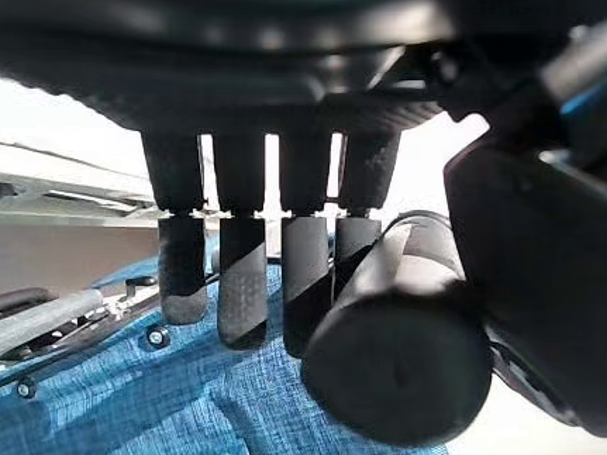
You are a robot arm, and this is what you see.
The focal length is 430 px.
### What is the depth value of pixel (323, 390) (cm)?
I'd estimate 7.4 centimetres.

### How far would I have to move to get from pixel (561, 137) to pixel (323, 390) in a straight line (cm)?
Somewhere around 5.2 centimetres.

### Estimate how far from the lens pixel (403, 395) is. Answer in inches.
It's 2.7 inches away.

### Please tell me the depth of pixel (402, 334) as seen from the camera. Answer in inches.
Close to 2.7 inches.

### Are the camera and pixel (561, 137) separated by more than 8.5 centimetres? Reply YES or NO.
NO

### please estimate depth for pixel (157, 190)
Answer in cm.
That's 12.3 centimetres.

